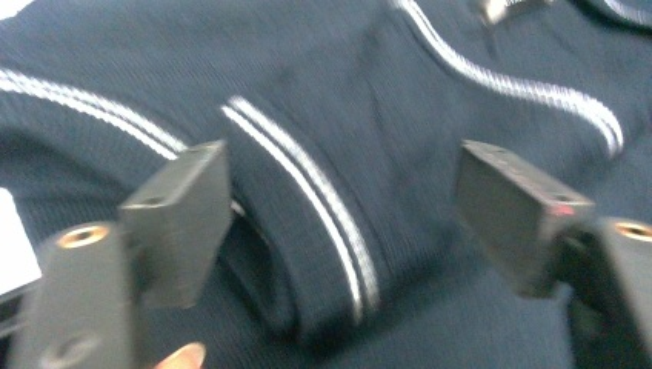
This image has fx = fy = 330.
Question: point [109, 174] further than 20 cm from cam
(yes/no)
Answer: no

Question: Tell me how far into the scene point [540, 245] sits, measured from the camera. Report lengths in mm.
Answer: I'd say 77 mm.

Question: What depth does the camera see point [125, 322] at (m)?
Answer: 0.051 m or so.

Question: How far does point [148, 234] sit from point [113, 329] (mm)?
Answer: roughly 28 mm

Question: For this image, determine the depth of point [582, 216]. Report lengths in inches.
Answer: 3.0 in.

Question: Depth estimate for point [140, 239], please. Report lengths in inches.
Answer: 2.9 in from the camera.

